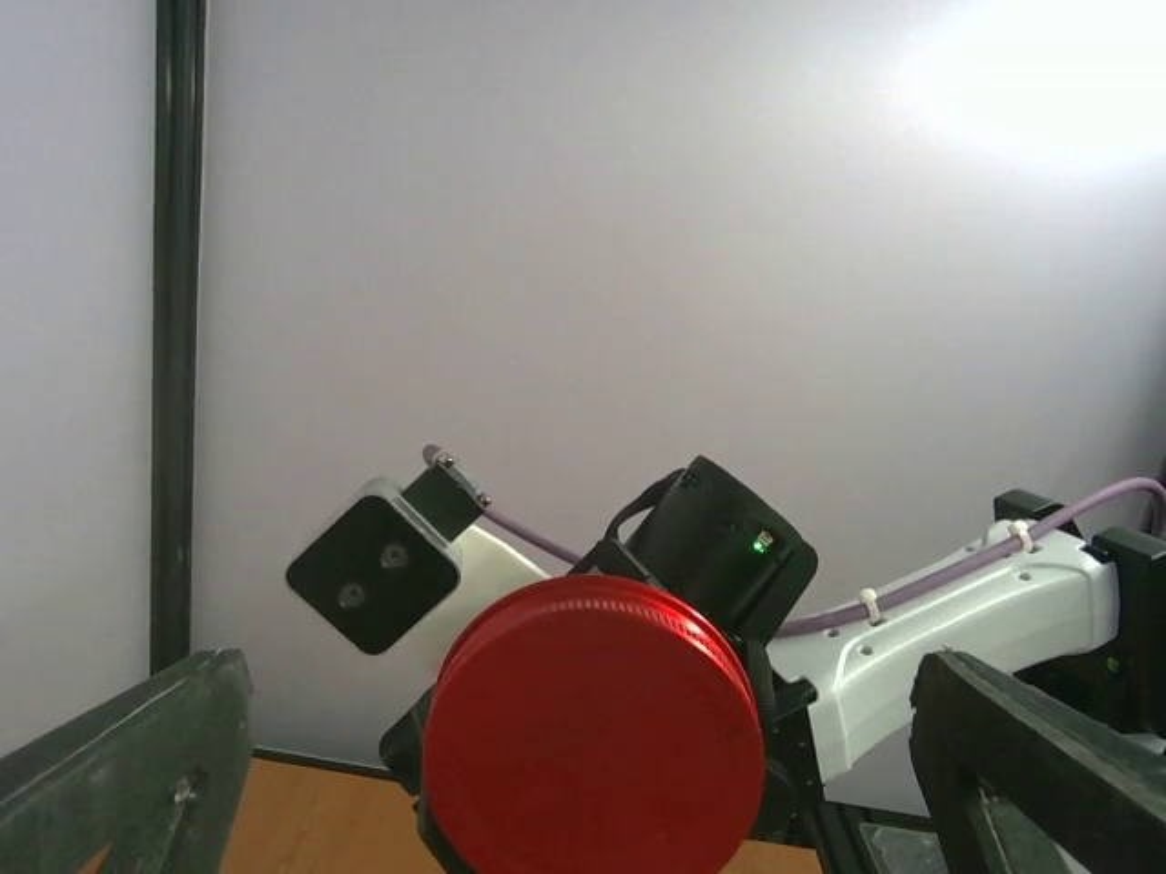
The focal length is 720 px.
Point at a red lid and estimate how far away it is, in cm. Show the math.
Position in the image: (593, 736)
Opposite edges: (427, 724), (756, 724)
Size in pixels = 756 - 427 = 329 px
Actual size ≈ 5.9 cm
Depth = focal length * actual size / size in pixels = 720 * 5.9 / 329 = 12.9 cm
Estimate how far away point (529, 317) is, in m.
0.726
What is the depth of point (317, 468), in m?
0.771
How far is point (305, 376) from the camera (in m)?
0.751
